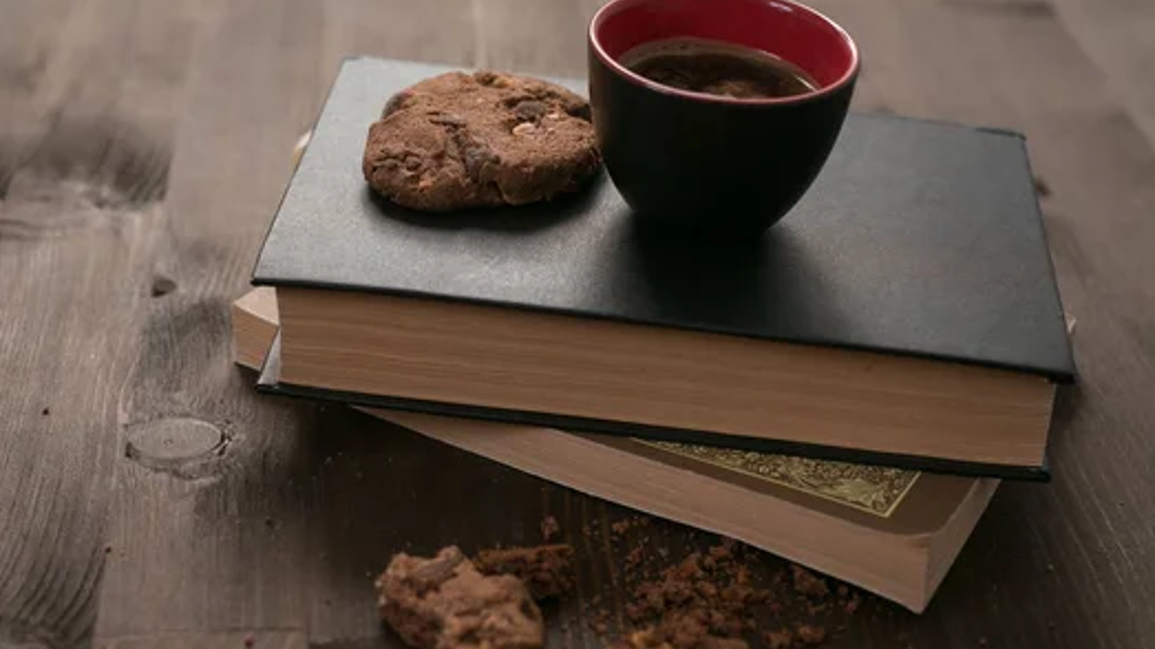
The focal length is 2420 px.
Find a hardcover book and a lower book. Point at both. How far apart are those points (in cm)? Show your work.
Hardcover book: pixel (690, 310), depth ≈ 63.8 cm
Lower book: pixel (716, 486), depth ≈ 64.5 cm
Difference across the image ≈ 4.8 cm
Depth difference = 64.5 - 63.8 = 0.7 cm
Total distance = √(difference across the image² + depth difference²) = √(4.8² + 0.7²) = 4.9 cm
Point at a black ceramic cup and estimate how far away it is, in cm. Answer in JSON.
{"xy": [716, 129], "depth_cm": 63.0}
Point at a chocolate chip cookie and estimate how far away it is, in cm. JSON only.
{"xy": [480, 142], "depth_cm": 67.4}
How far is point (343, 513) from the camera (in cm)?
65.7
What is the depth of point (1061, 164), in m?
0.845
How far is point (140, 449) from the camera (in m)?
0.676
